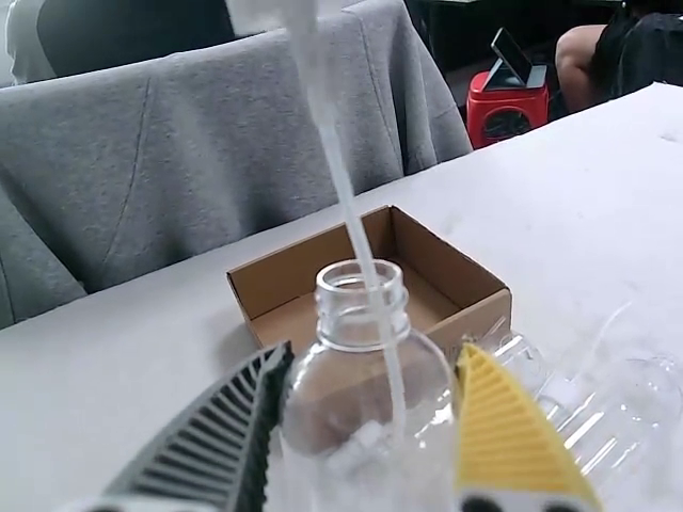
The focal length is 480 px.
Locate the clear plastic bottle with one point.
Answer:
(364,314)

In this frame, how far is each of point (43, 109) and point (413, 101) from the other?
39.1 cm

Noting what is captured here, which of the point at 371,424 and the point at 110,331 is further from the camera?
the point at 110,331

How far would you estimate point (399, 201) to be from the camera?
57.0 cm

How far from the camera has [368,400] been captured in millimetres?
108

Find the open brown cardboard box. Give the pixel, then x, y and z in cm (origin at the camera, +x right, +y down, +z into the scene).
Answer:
[451, 266], at (9.0, 0.5, 39.7)

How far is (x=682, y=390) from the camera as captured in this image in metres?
0.292

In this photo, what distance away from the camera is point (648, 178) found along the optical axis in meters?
0.498

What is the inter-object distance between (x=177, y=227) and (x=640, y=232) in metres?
0.474

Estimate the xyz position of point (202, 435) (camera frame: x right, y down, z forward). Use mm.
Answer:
(-26, 32, 89)

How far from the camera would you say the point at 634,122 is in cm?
60.0

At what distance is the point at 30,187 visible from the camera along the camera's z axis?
19.15 inches

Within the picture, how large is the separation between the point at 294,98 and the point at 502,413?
492 mm

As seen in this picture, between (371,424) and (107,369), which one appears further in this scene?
(107,369)

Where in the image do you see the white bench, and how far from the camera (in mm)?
(599,192), 496 mm

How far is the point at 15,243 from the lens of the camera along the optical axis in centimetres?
50.1

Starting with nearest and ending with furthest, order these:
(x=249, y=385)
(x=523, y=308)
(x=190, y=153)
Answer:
(x=249, y=385), (x=523, y=308), (x=190, y=153)

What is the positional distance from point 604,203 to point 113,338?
1.625 ft

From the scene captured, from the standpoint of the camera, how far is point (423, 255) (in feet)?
1.418

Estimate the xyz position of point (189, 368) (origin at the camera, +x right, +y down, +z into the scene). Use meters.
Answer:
(-0.125, 0.088, 0.395)
